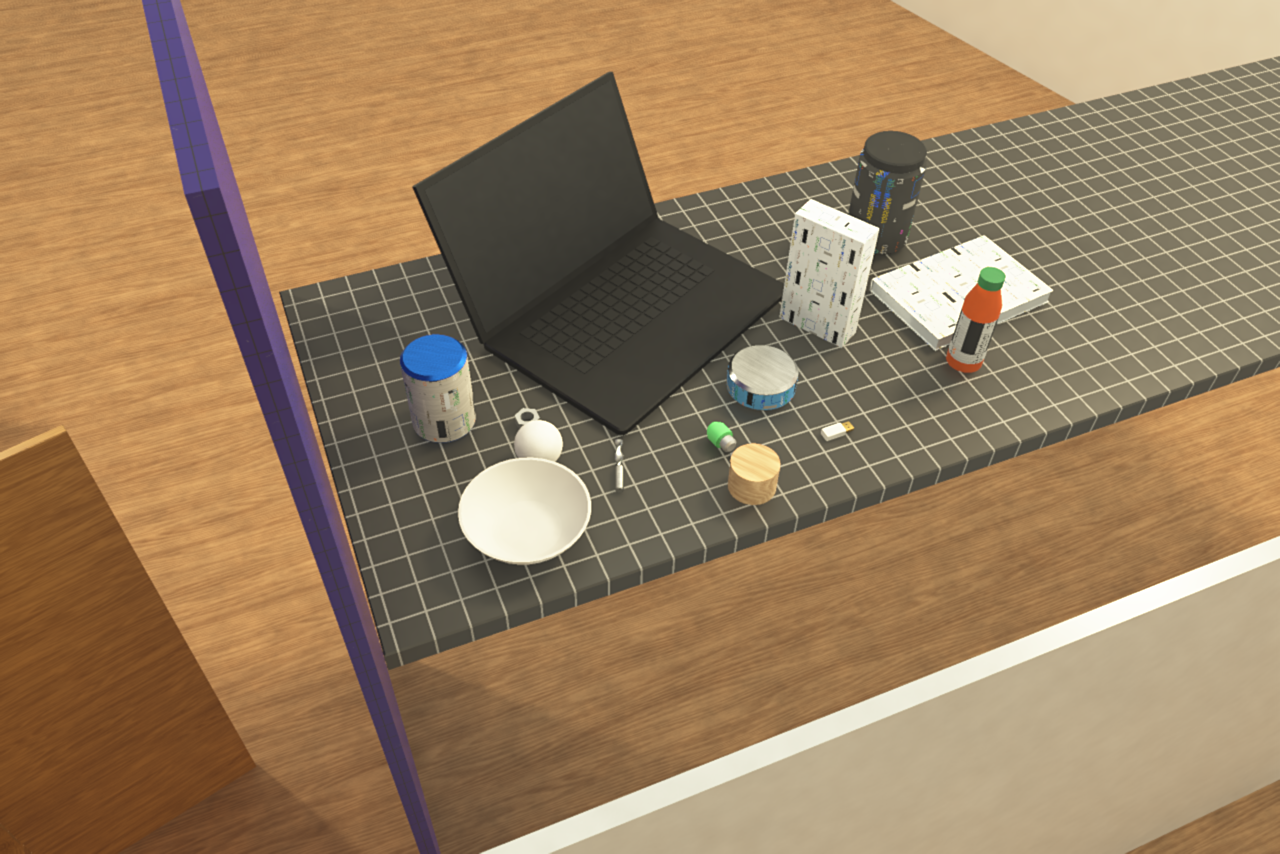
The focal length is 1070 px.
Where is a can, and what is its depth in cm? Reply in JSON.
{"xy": [438, 388], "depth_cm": 117.3}
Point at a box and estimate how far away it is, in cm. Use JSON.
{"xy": [827, 272], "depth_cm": 130.2}
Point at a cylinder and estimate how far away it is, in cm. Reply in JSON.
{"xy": [753, 474], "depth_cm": 116.5}
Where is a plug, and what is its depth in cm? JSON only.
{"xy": [721, 436], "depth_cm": 122.9}
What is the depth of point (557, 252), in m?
1.40
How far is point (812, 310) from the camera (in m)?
1.35
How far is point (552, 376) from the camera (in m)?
1.30
